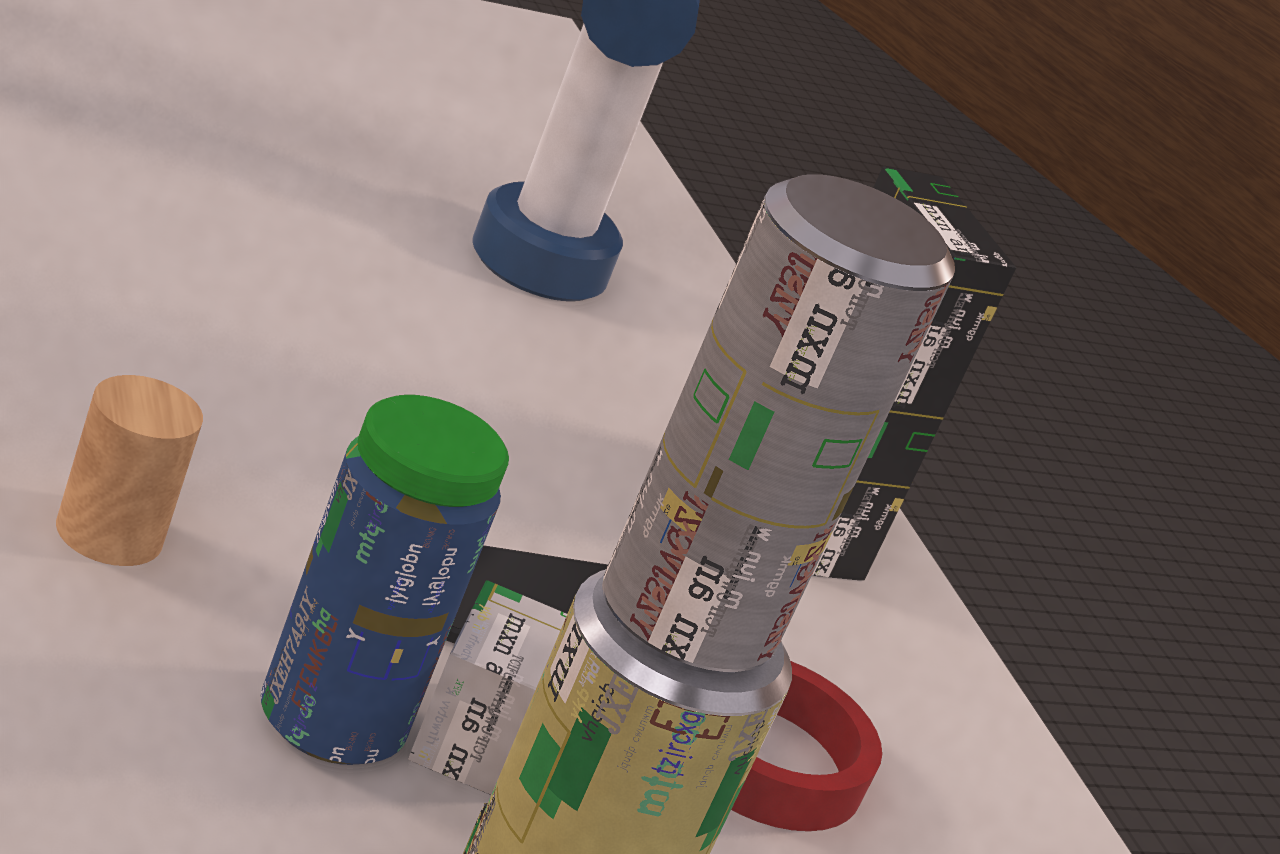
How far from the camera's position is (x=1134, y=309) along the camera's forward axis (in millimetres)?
3680

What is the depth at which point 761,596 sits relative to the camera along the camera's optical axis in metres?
0.691

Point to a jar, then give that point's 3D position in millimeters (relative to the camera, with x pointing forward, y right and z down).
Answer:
(384, 579), at (999, -100, 60)

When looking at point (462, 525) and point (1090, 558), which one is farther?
point (1090, 558)

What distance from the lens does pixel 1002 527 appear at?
2.969m

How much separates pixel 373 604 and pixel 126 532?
0.155 m

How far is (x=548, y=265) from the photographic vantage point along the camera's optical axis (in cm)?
145.9

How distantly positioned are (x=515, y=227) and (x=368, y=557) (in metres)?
0.492

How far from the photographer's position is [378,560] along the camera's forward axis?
996mm

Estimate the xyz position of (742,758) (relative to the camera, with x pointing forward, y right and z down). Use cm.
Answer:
(72.0, 2.9, 9.3)

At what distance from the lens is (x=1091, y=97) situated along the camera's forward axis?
393.4 centimetres

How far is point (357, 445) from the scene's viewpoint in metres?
1.008

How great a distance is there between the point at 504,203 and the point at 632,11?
5.88 inches

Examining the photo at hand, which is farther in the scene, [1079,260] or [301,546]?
[1079,260]

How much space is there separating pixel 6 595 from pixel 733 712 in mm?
467

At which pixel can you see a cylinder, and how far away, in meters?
(128, 470), 1.088 meters

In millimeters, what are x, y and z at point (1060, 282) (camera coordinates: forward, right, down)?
(3667, 603, -207)

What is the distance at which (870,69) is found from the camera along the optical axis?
4150 millimetres

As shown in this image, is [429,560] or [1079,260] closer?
[429,560]
